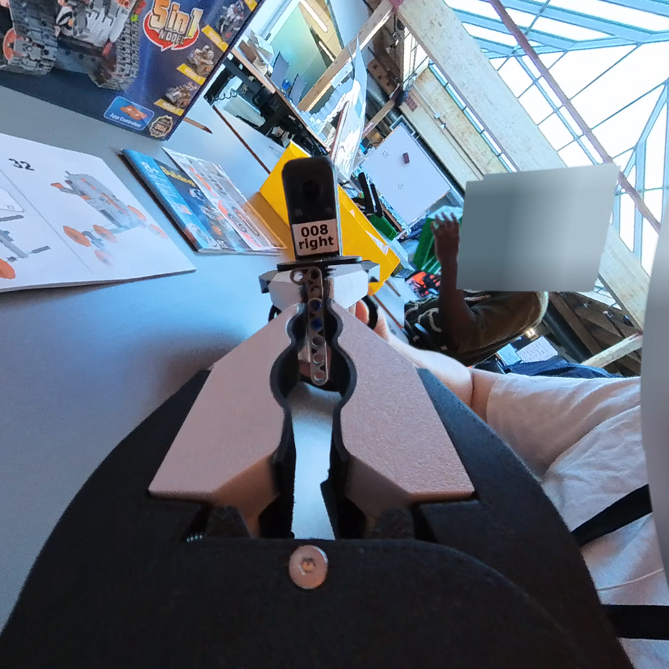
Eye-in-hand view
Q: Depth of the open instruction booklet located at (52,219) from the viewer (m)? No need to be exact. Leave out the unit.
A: 0.20
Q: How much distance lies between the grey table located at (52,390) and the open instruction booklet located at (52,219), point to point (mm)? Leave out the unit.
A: 120
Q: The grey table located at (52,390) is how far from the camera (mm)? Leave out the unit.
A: 141
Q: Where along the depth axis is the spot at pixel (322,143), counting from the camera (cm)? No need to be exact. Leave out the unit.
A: 434
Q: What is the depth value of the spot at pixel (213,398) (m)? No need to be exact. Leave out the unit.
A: 0.08
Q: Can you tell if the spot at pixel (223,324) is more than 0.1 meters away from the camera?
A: Yes.
